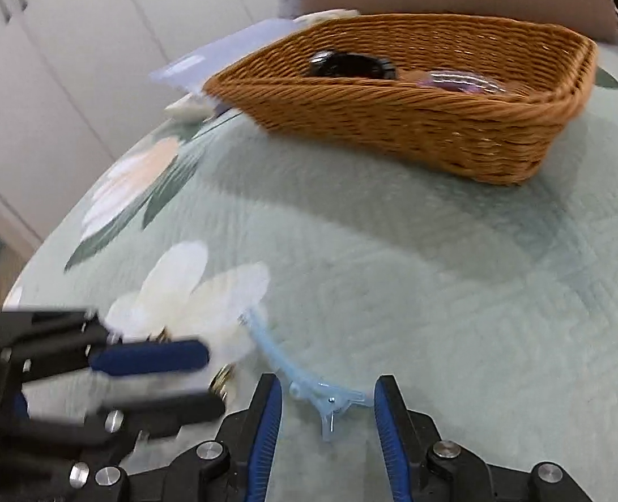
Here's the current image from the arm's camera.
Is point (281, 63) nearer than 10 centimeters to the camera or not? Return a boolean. False
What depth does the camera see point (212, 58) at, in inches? 17 inches
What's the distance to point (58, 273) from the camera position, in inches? 12 inches
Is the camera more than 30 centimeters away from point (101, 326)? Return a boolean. False
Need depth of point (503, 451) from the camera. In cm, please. 9 centimeters
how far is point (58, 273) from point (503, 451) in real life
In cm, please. 39 centimeters
